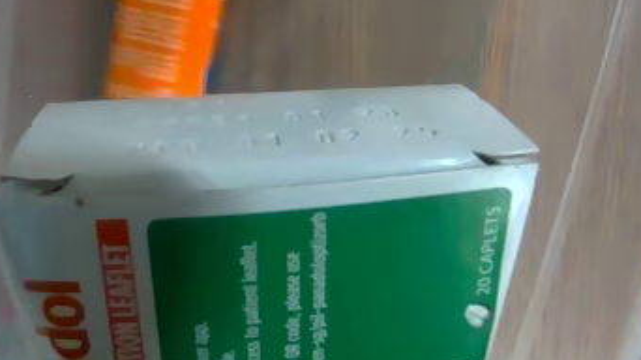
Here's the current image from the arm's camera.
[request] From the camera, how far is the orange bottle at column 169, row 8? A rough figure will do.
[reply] 6 inches
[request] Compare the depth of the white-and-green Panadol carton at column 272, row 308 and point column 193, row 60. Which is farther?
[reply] Point column 193, row 60
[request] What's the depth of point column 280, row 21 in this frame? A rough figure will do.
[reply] 8 inches
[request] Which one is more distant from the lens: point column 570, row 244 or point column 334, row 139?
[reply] Point column 570, row 244
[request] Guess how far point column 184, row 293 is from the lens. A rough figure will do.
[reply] 2 inches
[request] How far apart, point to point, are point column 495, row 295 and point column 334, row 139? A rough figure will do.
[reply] 1 inch
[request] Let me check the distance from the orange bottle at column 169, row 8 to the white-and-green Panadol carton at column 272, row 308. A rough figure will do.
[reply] 5 inches
